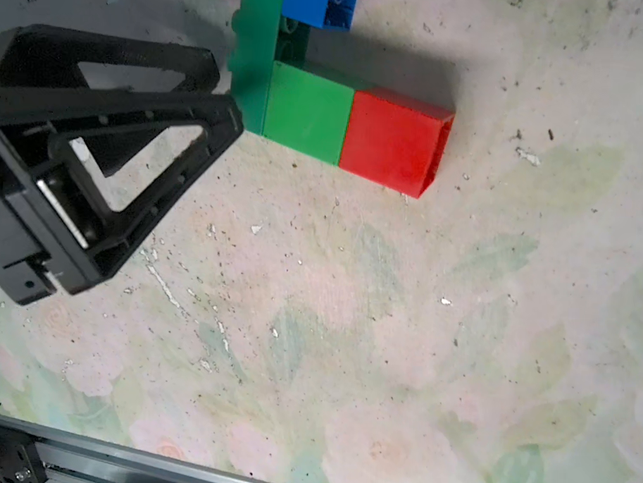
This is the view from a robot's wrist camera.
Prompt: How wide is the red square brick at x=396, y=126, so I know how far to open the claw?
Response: 0.041 m

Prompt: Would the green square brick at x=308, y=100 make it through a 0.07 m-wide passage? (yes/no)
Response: Yes

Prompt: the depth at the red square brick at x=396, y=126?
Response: 0.196 m

